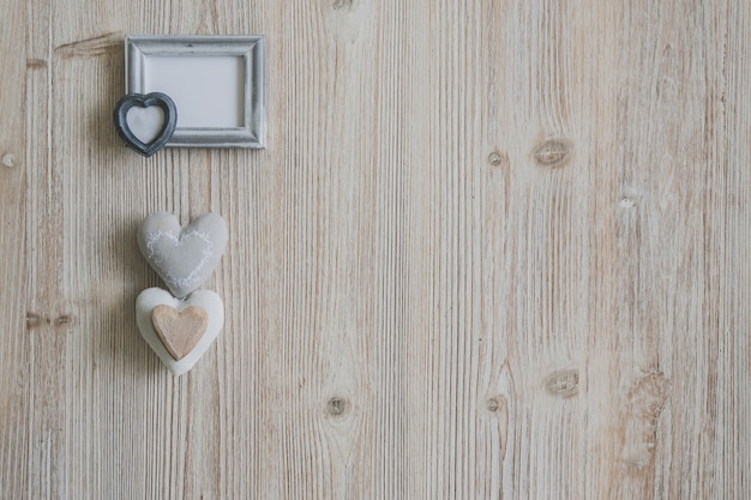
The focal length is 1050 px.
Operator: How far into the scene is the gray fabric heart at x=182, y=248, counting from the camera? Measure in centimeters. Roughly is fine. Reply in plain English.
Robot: The gray fabric heart at x=182, y=248 sits about 105 cm away.
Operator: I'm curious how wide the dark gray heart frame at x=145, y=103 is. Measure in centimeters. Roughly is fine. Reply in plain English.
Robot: I'd say 6 cm.
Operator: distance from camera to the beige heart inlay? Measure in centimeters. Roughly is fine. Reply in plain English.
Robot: 103 cm or so.
